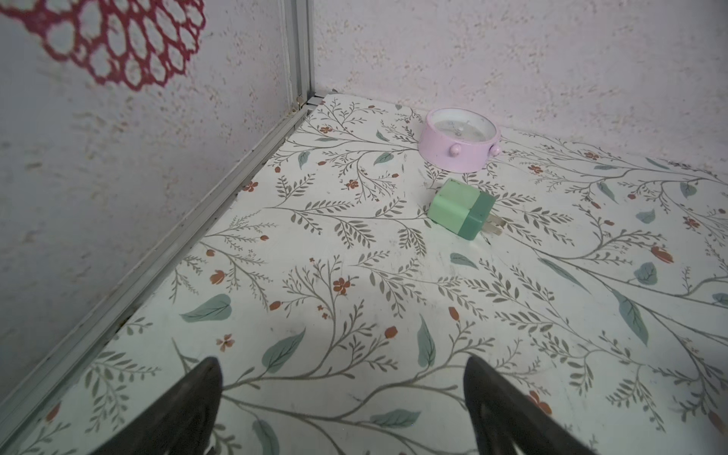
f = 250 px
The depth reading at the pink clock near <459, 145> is 0.27 metres.
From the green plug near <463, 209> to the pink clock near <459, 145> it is 0.09 metres.
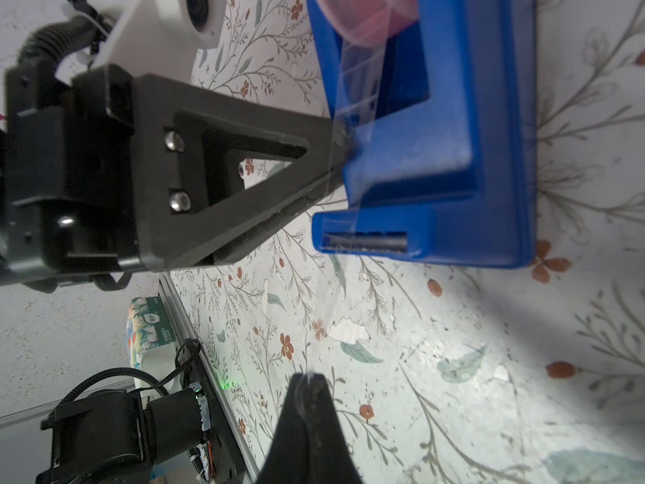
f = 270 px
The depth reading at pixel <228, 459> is 0.29 metres.
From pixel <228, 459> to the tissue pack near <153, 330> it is 0.25 metres.
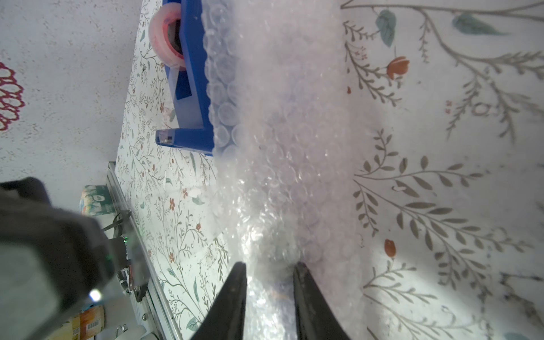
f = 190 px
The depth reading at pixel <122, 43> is 0.49 metres.
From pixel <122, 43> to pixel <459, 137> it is 0.69 metres.
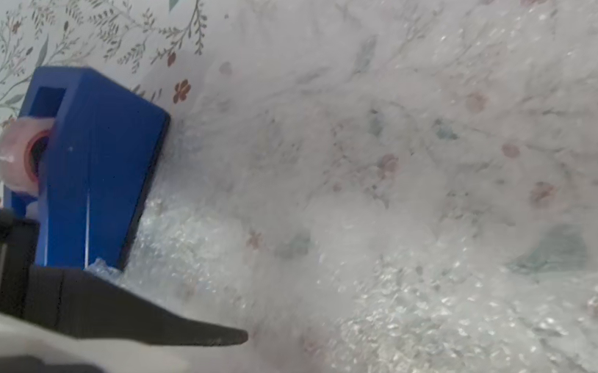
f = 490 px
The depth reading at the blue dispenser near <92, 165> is 0.31 metres.
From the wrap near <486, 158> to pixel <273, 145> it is 0.13 metres.
